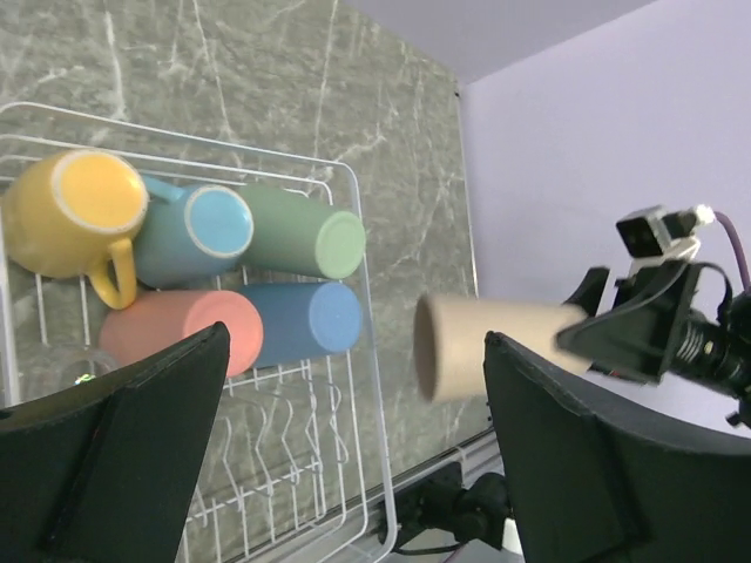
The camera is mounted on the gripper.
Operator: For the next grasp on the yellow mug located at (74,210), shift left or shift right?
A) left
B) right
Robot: A
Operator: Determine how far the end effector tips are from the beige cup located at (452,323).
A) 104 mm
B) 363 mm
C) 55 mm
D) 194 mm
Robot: D
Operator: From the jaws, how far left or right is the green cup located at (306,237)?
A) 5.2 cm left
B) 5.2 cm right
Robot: A
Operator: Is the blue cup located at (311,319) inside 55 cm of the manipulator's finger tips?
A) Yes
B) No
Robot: A
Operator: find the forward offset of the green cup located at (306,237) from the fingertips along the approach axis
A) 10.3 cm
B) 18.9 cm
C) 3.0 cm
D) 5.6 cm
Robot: B
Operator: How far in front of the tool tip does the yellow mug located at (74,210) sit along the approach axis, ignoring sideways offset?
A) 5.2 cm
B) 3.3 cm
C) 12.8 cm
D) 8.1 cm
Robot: C
